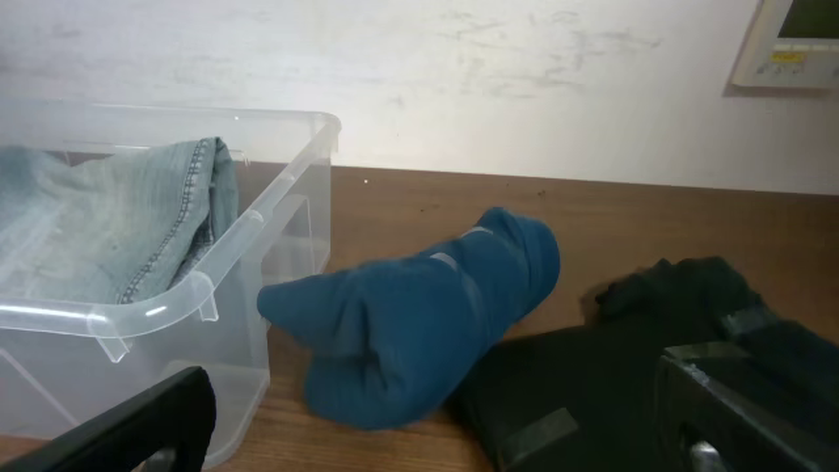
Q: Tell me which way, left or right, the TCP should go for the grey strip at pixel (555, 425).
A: Right
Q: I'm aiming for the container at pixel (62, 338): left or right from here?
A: Left
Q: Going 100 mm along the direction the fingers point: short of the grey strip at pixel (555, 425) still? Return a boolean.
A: False
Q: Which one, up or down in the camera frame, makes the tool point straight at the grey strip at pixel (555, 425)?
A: Down
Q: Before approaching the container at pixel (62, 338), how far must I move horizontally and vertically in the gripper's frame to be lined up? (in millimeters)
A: 152 mm to the left, then 44 mm down
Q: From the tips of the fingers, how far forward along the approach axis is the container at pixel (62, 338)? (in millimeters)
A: About 72 mm
